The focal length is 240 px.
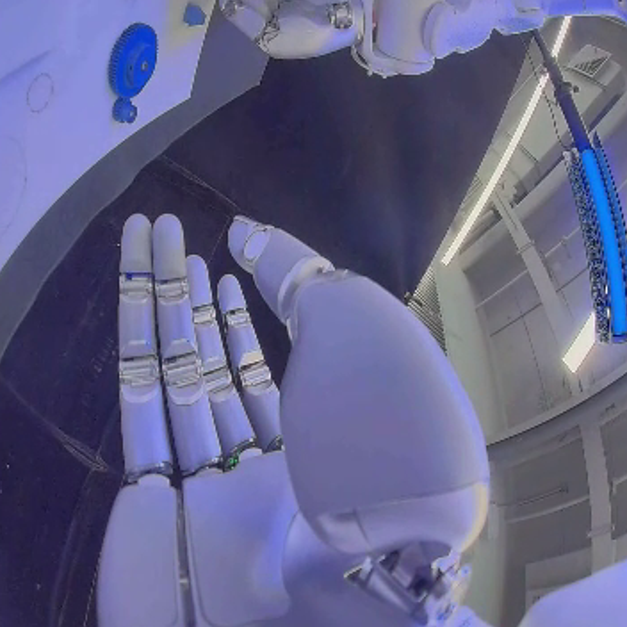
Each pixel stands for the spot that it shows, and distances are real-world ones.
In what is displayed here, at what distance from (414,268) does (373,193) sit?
46.3 centimetres

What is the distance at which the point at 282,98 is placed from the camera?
77.4 cm

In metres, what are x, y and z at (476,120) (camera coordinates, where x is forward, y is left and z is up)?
(0.912, -0.844, 0.786)

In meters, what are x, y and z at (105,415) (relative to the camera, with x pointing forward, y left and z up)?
(0.482, 0.560, -0.227)

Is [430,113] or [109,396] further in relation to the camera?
[430,113]

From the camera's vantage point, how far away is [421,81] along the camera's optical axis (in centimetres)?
79.9

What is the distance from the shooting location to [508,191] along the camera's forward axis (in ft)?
6.99

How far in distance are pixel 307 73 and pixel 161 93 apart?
738 millimetres

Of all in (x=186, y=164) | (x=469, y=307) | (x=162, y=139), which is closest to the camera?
(x=162, y=139)

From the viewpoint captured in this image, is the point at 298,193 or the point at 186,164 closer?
the point at 186,164

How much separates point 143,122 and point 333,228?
3.112 feet

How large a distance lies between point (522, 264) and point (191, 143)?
9.848 ft

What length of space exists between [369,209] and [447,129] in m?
0.52

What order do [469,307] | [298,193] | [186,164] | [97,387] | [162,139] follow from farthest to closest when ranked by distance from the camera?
[469,307] → [298,193] → [186,164] → [97,387] → [162,139]

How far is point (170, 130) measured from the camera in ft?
0.94

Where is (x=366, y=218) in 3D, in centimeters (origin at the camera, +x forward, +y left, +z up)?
(110.2, -25.4, 36.5)

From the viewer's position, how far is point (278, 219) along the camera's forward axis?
1.01 m

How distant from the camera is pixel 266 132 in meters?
0.83

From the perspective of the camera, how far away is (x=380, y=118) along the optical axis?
874 mm

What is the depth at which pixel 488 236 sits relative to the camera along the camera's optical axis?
2230 millimetres

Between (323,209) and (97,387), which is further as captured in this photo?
(323,209)

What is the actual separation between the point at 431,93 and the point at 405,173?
339 millimetres

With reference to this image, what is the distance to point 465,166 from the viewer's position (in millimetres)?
1033
